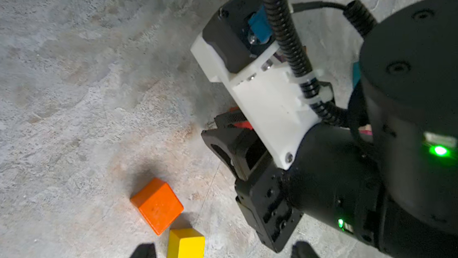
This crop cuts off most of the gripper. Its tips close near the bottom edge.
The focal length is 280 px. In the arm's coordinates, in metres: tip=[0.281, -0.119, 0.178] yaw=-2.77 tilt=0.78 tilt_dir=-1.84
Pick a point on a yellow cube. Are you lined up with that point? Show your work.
Yellow cube: at (186, 241)
Spot straight below the gripper: (119, 183)
Gap right in the image ≈ 0.054 m
Gap up in the image ≈ -0.047 m
Image right, in the arm's axes = (cos(yaw), sin(yaw)) = (cos(-2.77), sin(-2.77)) = (-0.932, -0.363)
Image up, in the arm's axes = (-sin(yaw), cos(yaw)) = (0.363, -0.932)
Move = gap right × image right + gap up × image up = 0.054 × (-0.932, -0.363) + (-0.047) × (0.363, -0.932) = (-0.067, 0.024) m
Target = tip + move = (0.281, -0.119) + (-0.067, 0.024) = (0.214, -0.095) m
Length of the move = √((-0.067)² + 0.024²) = 0.071 m
Lined up (within 0.02 m)? 0.071 ≥ 0.02, so no
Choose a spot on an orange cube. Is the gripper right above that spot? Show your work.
Orange cube: at (156, 201)
Spot straight below the gripper: (119, 183)
Gap right in the image ≈ 0.023 m
Gap up in the image ≈ -0.011 m
Image right, in the arm's axes = (cos(yaw), sin(yaw)) = (cos(-2.77), sin(-2.77)) = (-0.932, -0.363)
Image up, in the arm's axes = (-sin(yaw), cos(yaw)) = (0.363, -0.932)
Move = gap right × image right + gap up × image up = 0.023 × (-0.932, -0.363) + (-0.011) × (0.363, -0.932) = (-0.025, 0.002) m
Target = tip + move = (0.281, -0.119) + (-0.025, 0.002) = (0.256, -0.117) m
Length of the move = √((-0.025)² + 0.002²) = 0.025 m
Lined up (within 0.02 m)? 0.025 ≥ 0.02, so no
